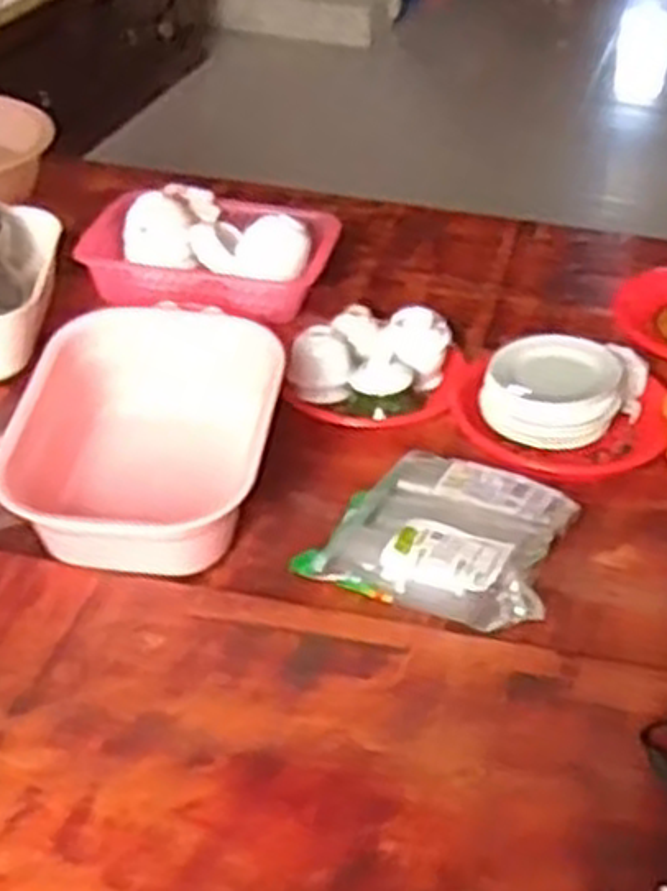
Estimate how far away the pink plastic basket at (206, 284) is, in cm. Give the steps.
Endpoints: (78, 239), (322, 271)
Actual size ≈ 32.7 cm
Size in pixels = √((322 - 78)² + (271 - 239)²) = 246 px
Focal length ≈ 1190 px
Depth = focal length × actual size / size in pixels = 1190 × 32.7 / 246 = 158.2 cm
